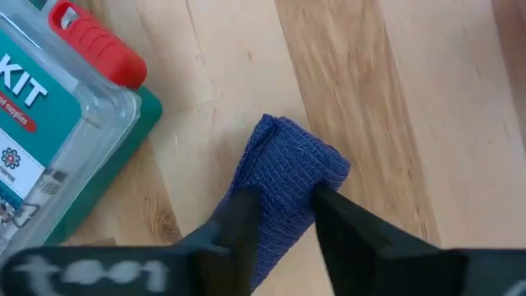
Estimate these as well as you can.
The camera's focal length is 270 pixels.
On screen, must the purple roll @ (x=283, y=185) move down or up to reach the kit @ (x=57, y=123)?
Up

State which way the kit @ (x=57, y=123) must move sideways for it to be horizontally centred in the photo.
Right

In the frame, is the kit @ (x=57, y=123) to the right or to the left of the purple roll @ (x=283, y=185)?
Left

